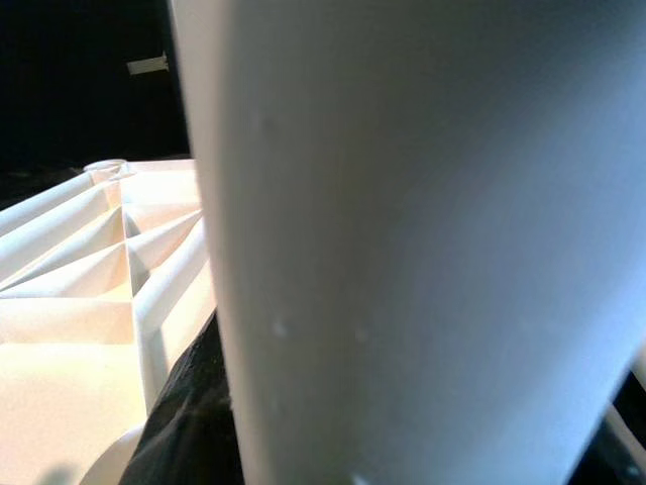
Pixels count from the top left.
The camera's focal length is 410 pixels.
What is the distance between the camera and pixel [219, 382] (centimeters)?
6.6 cm
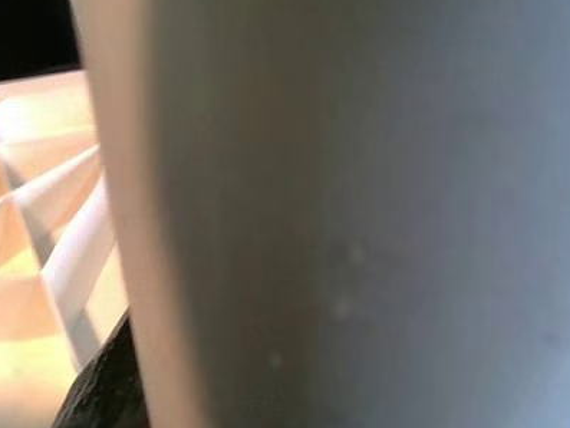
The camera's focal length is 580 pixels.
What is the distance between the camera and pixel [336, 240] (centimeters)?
4.7 cm
